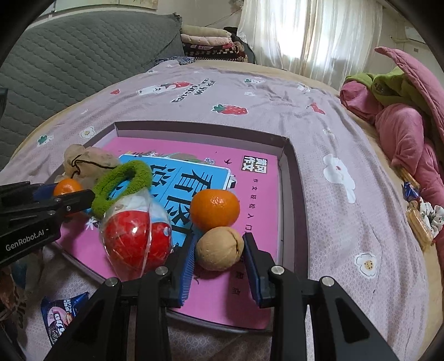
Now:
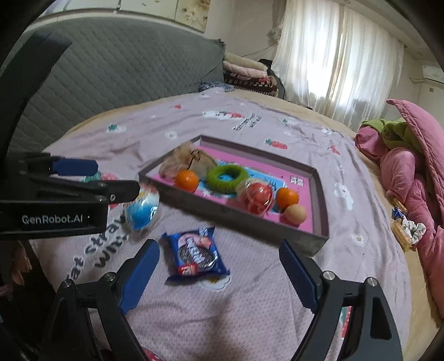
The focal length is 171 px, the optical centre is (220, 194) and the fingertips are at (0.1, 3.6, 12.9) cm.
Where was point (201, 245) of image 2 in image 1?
[67, 325]
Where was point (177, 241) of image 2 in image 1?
[46, 316]
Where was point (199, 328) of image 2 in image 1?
out of view
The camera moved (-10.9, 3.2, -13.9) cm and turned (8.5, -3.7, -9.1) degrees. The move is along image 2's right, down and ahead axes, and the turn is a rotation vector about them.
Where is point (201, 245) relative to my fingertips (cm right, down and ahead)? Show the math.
Match in image 1: (67, 325)
Lens distortion: too large to triangulate
Estimated depth ≈ 19.0 cm
Right of the camera ≈ -2.2 cm
Down from the camera ≈ 5.9 cm
Offset = (right, down, depth) − fingertips = (-2.2, 5.9, 19.0) − (0.1, 3.6, 12.9) = (-2.3, 2.3, 6.1) cm
Would the fingertips close on that exact spot? no
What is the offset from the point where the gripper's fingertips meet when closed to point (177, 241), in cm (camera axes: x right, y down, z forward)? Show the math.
Match in image 1: (46, 316)
Lens distortion: too large to triangulate
Estimated depth ≈ 18.9 cm
Right of the camera ≈ -5.0 cm
Down from the camera ≈ 5.4 cm
Offset = (right, down, depth) − fingertips = (-5.0, 5.4, 18.9) − (0.1, 3.6, 12.9) = (-5.1, 1.8, 6.0) cm
Would the fingertips close on that exact spot? no
